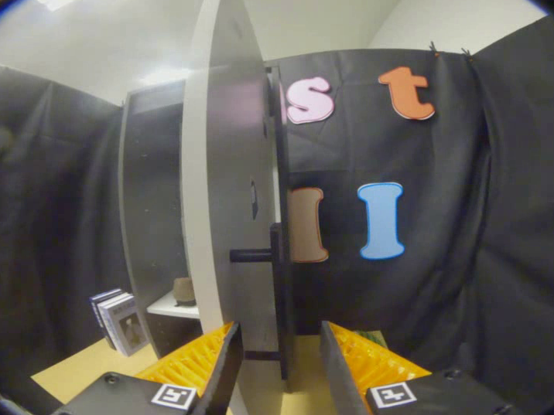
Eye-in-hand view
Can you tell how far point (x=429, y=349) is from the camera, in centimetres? 81.9
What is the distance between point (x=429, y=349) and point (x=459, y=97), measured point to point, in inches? 49.4
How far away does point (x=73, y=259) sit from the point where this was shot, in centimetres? 91.0
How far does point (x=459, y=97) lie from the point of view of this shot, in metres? 0.718
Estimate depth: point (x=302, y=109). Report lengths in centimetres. 91.3
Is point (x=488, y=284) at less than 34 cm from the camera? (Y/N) N
